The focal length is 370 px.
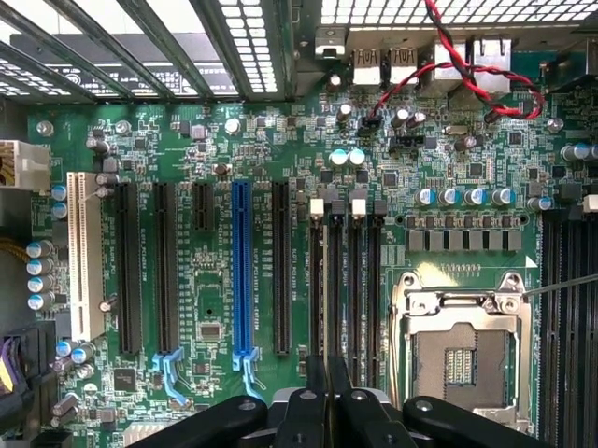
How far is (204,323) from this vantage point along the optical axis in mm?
199

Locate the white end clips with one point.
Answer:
(317, 206)

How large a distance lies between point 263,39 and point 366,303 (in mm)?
137

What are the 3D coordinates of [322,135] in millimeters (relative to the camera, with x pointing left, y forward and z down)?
(-13, 196, -49)

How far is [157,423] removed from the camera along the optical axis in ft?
0.657

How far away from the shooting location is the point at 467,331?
0.197 m

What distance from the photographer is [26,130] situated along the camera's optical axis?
0.196 meters

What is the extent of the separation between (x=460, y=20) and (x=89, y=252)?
0.204m

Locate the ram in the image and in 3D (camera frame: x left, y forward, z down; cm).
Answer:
(325,290), at (-1.4, 19.2, 3.3)

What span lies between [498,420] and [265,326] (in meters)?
0.135

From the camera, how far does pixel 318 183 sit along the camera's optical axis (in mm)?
197

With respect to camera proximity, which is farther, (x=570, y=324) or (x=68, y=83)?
(x=570, y=324)

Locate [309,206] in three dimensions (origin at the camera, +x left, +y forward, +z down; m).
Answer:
(-0.006, 0.197, -0.012)

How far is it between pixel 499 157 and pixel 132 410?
244mm

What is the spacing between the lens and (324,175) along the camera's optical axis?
197 millimetres

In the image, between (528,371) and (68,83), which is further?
(528,371)

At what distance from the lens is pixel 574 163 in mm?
196

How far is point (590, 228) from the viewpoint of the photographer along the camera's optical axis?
19.2 centimetres

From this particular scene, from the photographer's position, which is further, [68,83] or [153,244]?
[153,244]
